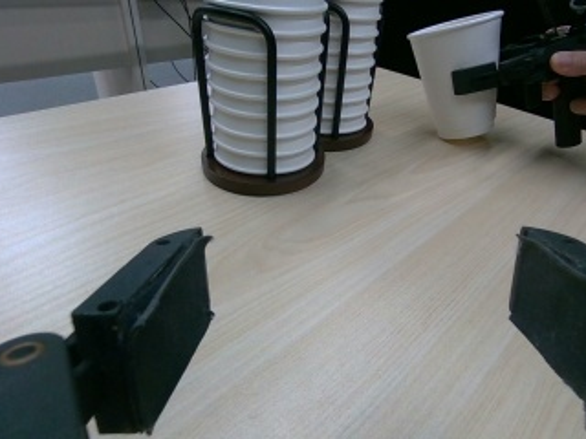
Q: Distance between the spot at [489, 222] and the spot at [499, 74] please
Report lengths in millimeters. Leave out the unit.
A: 144
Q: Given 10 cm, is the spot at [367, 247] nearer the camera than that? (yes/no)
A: No.
